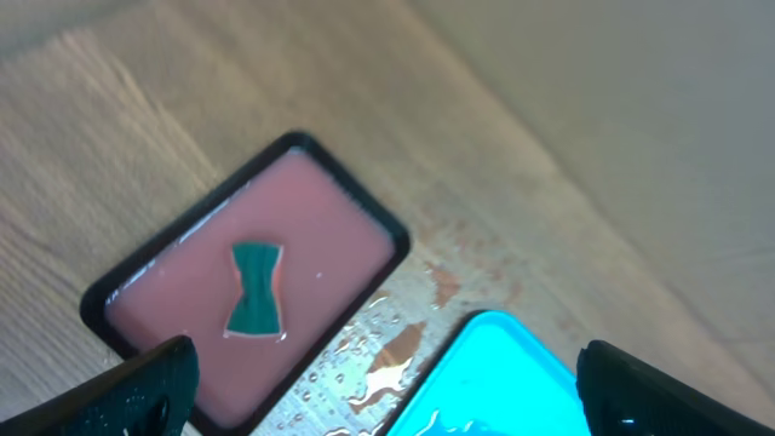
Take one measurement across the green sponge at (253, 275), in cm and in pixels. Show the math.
Physical span ≈ 9.2 cm
Edges: (253, 242), (253, 334)
Apparent span = 334 − 242 = 92 px
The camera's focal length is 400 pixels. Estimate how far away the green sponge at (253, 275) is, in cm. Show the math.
Depth = focal length × physical span ÷ apparent span = 400 × 9.2 ÷ 92 = 40.0 cm
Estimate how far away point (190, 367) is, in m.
0.093
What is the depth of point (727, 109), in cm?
40.3
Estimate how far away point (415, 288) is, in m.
0.461
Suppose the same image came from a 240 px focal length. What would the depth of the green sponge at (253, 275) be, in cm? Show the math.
Depth = focal length × physical span ÷ apparent span = 240 × 9.2 ÷ 92 = 24.0 cm
